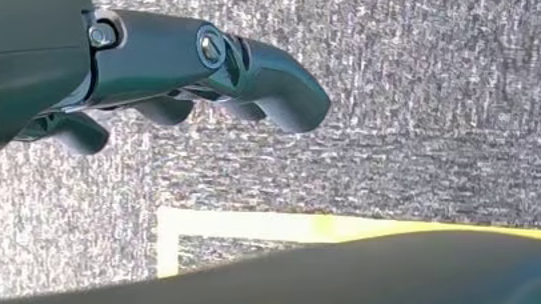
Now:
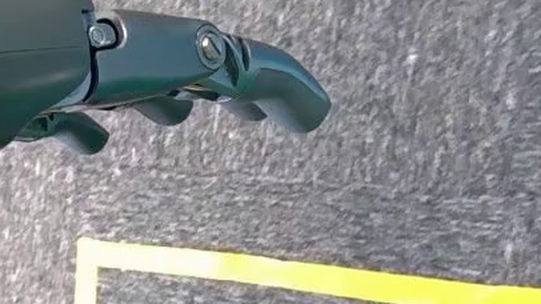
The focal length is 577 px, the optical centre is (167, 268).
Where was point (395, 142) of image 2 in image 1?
[505, 78]
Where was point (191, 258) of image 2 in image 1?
[276, 221]
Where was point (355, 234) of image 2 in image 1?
[459, 185]
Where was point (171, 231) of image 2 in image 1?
[254, 194]
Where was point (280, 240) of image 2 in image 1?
[373, 197]
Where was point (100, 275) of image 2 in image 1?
[182, 244]
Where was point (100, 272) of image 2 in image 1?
[182, 241]
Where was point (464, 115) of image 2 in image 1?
out of view
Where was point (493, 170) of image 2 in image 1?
out of view
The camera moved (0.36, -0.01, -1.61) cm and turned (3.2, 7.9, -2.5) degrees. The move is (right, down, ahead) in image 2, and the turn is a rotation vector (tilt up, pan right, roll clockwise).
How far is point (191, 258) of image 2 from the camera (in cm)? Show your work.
Match in image 1: (276, 221)
Lens distortion: small
Without the rotation = (276, 221) rotated by (-3.2, -7.9, 2.5) degrees = (196, 257)
Parallax in x = 196 - 191 = 5 px, too small to triangulate
Estimated depth: about 44.8 cm
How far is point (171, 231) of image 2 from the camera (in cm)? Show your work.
Match in image 1: (254, 194)
Lens distortion: small
Without the rotation = (254, 194) rotated by (-3.2, -7.9, 2.5) degrees = (176, 229)
Parallax in x = 176 - 171 = 5 px, too small to triangulate
Estimated depth: about 45.4 cm
